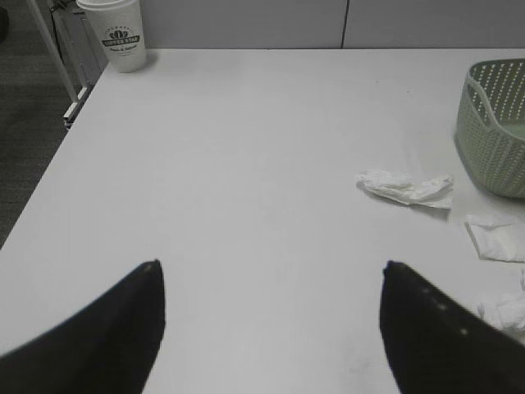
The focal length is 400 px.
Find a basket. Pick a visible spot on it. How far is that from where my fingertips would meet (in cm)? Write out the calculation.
Where the fingertips would meet: at (272, 294), depth ≈ 12.0 cm
Basket: at (490, 114), depth ≈ 41.0 cm
Forward = object depth - fingertip depth = 41.0 - 12.0 = 29.0 cm
Right of the fingertips ≈ 22.5 cm
Down from the fingertips ≈ -10.4 cm
Distance = √(forward² + right² + down²) = √(29.0² + 22.5² + (-10.4)²) = 38.1 cm
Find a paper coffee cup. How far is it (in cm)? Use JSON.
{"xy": [116, 20], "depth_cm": 57.1}
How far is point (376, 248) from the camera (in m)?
0.412
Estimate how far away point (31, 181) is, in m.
1.372
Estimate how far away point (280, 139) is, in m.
0.529
